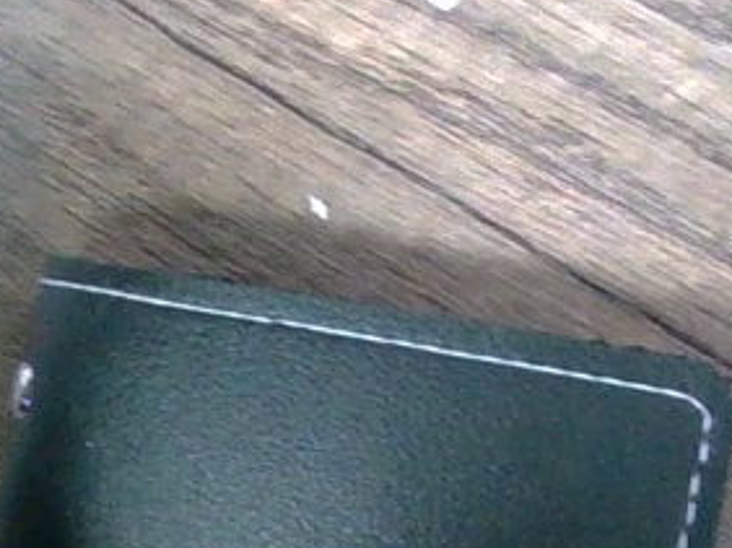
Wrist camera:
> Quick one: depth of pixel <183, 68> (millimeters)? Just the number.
133
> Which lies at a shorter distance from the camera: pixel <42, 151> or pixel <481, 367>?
pixel <481, 367>
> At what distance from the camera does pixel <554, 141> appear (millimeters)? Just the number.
121
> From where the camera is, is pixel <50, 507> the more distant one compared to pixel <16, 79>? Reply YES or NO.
NO
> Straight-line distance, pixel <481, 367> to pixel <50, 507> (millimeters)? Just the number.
51
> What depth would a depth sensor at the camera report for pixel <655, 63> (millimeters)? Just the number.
119
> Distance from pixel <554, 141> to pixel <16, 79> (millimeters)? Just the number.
71
